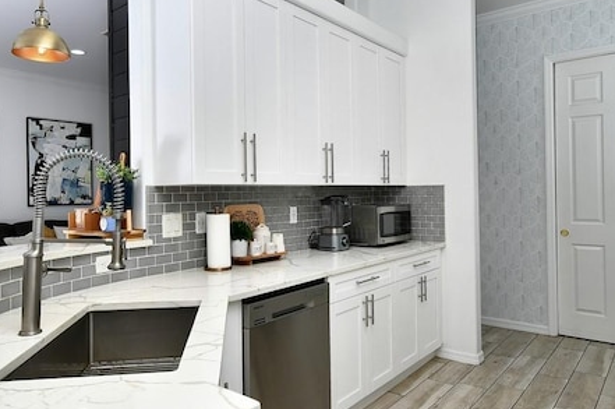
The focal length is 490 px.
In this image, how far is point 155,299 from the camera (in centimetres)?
185

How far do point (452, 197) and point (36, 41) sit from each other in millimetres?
2933

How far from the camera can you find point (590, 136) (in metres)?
4.04

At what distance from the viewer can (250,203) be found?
2.97 m

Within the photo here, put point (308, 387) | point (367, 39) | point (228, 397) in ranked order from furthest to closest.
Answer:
1. point (367, 39)
2. point (308, 387)
3. point (228, 397)

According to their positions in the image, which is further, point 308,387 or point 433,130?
point 433,130

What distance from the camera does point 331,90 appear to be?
304 cm

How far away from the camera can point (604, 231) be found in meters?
4.03

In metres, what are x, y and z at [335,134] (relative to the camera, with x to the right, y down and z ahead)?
(0.17, -0.45, 3.08)

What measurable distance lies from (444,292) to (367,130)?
1.35 metres

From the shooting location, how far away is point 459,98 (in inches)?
143

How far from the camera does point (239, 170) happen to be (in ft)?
7.87

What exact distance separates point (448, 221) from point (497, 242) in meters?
1.01

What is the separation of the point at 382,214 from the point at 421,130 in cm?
84

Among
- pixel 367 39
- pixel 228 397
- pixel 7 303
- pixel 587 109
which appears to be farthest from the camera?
pixel 587 109

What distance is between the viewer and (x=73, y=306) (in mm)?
1721

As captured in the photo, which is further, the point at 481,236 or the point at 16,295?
the point at 481,236

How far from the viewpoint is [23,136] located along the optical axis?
5.93 meters

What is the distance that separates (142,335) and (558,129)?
3776mm

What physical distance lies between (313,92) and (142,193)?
46.3 inches

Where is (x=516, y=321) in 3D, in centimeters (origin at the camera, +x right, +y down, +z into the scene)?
(183, 102, 442)

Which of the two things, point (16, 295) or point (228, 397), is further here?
point (16, 295)

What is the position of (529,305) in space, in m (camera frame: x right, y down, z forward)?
(1.91, 0.86, 4.36)
